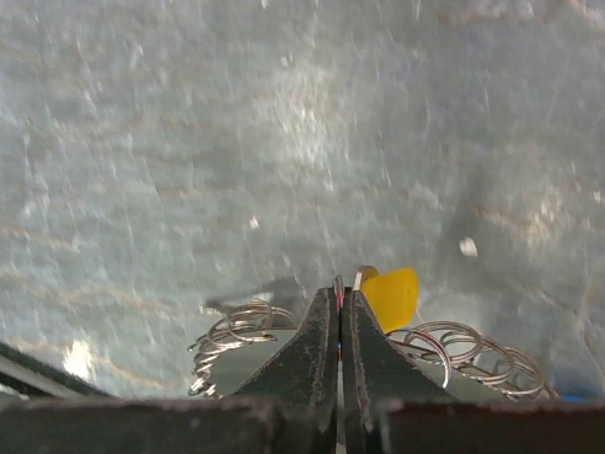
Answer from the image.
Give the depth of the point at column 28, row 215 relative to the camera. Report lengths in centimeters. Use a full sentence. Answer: The point at column 28, row 215 appears at a camera distance of 29.2 centimeters.
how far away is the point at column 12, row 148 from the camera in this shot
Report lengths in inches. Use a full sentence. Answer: The z-distance from the camera to the point at column 12, row 148 is 11.3 inches.
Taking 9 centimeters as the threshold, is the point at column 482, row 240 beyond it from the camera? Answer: Yes
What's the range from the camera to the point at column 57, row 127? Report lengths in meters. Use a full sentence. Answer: The point at column 57, row 127 sits 0.275 meters from the camera.
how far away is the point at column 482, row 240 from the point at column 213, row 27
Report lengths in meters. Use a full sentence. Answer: Between the point at column 213, row 27 and the point at column 482, row 240, the distance is 0.150 meters.
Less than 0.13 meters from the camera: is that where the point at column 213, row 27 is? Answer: No
